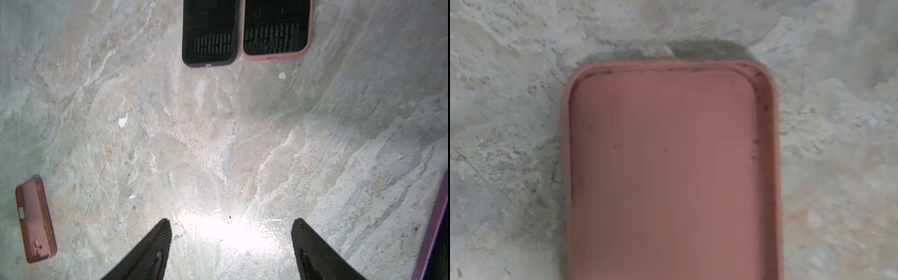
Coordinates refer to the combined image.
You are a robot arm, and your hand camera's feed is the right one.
From the lens, the pink case @ (669, 199) is about 146 mm away.
Judging by eye, the spot at pixel (810, 161) is 163 mm from the camera.
The depth of the spot at pixel (452, 165) is 125 mm.
